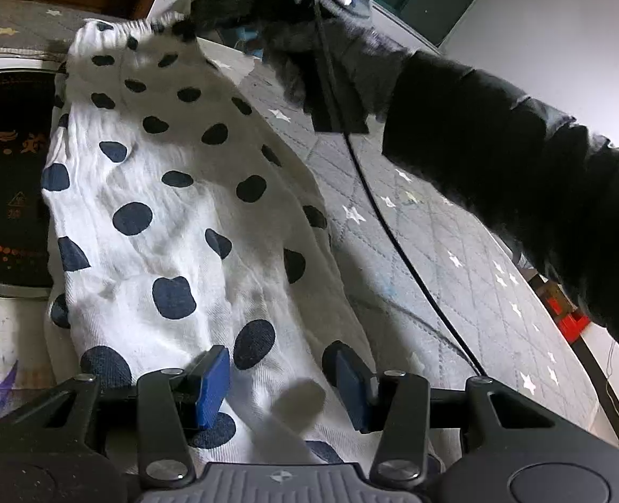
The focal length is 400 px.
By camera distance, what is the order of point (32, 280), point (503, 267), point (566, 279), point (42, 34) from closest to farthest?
point (32, 280), point (566, 279), point (42, 34), point (503, 267)

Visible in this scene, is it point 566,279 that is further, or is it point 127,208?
point 566,279

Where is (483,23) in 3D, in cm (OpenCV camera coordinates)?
(169.9, -218.3, 308.3)

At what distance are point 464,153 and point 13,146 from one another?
0.946ft

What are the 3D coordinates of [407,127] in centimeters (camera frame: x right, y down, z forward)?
(6.9, -8.6, 26.2)

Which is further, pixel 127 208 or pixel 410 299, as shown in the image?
pixel 410 299

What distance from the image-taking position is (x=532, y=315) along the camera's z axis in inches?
17.68

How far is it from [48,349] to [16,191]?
0.10m

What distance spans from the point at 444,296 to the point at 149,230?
261 mm

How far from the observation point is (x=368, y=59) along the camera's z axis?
25.9 centimetres

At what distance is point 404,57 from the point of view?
0.26m

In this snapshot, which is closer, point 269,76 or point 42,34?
point 42,34

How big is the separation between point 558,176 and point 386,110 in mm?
130

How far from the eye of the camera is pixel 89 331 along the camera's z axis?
12.2cm

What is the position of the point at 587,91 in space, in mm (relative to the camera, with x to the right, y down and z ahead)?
(2221, -1268, 2376)

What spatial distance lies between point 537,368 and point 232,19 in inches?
17.53

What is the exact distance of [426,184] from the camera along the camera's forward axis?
56.8 cm

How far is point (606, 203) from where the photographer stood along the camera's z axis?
0.606ft

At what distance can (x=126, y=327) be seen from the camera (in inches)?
5.23

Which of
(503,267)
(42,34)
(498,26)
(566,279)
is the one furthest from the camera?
(498,26)

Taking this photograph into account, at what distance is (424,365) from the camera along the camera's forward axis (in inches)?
10.05

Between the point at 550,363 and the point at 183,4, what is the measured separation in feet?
7.38

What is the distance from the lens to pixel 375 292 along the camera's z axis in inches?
11.12
